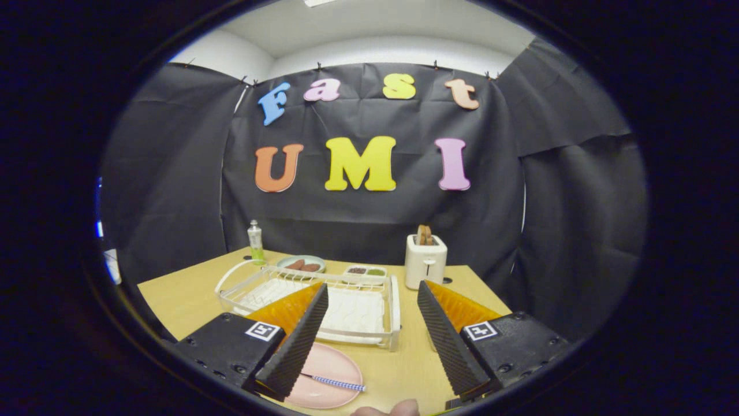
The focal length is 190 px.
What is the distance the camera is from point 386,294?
0.49 meters

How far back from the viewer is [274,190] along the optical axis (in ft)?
2.95

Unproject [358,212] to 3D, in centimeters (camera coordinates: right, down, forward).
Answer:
(-7.6, -0.3, 88.0)

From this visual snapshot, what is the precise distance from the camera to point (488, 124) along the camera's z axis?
782 mm

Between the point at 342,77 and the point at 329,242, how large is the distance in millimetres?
1120

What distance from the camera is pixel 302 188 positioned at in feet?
2.93

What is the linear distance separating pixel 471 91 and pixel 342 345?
143.3 cm

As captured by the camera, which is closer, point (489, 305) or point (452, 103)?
point (489, 305)

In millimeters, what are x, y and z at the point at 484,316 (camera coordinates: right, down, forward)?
(60, 65, 73)

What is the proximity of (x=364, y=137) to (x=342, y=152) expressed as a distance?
14.0 cm

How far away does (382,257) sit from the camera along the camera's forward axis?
34.58 inches

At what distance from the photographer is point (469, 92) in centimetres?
78.8

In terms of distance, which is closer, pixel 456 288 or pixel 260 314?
pixel 260 314

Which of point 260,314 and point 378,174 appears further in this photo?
point 378,174

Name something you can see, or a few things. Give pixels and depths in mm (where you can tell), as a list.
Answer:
- clear bottle (256, 241)
- light wooden table (191, 300)
- small white tray (365, 271): 678 mm
- greenish dish (301, 263): 695 mm
- spoon (338, 383)

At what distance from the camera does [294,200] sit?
90.0cm

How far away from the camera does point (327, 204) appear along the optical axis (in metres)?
0.89

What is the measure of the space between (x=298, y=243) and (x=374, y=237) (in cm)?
40.6
